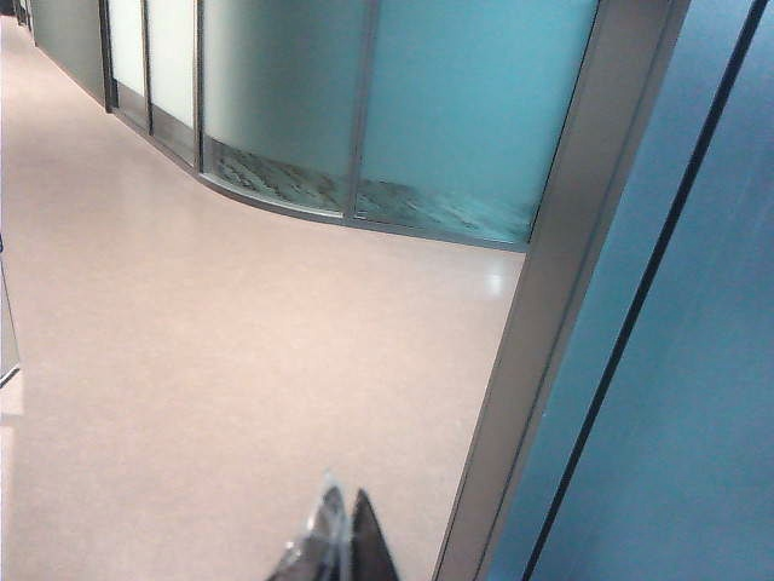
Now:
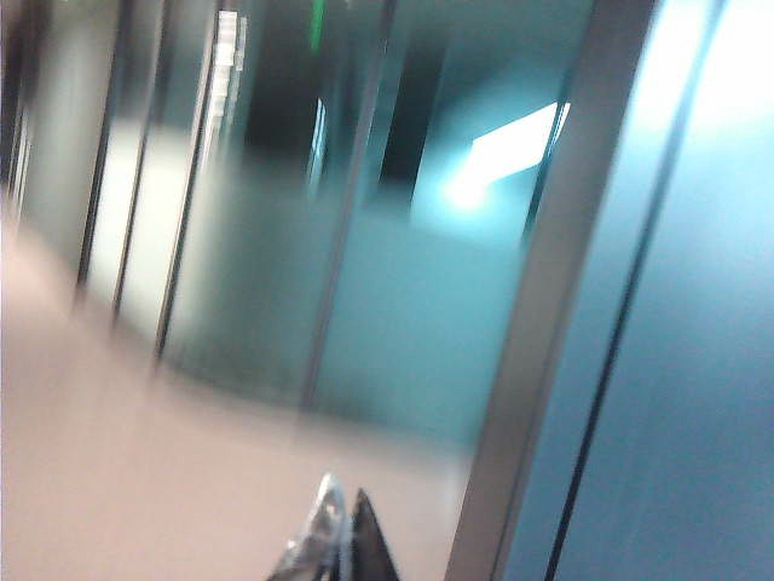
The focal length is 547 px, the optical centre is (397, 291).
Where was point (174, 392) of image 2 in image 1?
[221, 200]
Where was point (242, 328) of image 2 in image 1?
[278, 130]
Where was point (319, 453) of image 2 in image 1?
[369, 251]
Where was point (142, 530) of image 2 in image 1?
[212, 321]
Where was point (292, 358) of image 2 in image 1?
[332, 160]
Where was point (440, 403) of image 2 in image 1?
[488, 198]
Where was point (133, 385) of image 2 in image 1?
[181, 195]
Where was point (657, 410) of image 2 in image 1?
out of view
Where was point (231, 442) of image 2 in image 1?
[283, 244]
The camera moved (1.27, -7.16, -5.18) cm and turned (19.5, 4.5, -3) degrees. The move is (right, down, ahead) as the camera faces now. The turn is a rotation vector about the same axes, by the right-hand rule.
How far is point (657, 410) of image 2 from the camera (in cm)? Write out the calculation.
In image 1: out of view, so can't triangulate
Estimated depth ≈ 29.2 cm
